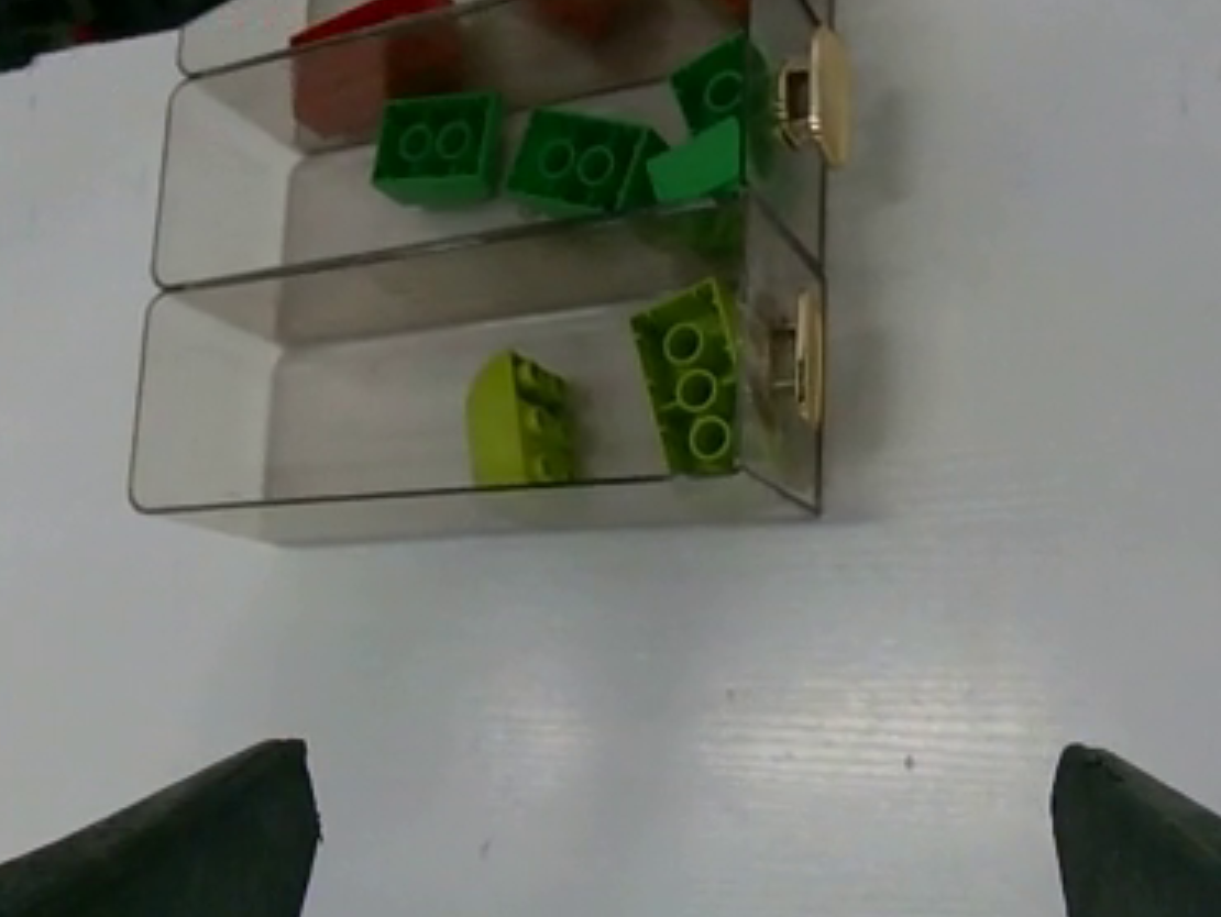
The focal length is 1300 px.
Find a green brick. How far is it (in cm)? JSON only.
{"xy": [579, 166], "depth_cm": 42.6}
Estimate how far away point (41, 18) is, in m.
0.300
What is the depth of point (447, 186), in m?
0.449
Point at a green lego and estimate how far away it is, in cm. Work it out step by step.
Pixel: (440, 143)
Endpoints: (438, 97), (438, 206)
Size in pixels = 206 - 97 = 109 px
Actual size ~ 3.8 cm
Distance = focal length * actual size / size in pixels = 1300 * 3.8 / 109 = 45.3 cm
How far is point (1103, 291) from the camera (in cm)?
37.4
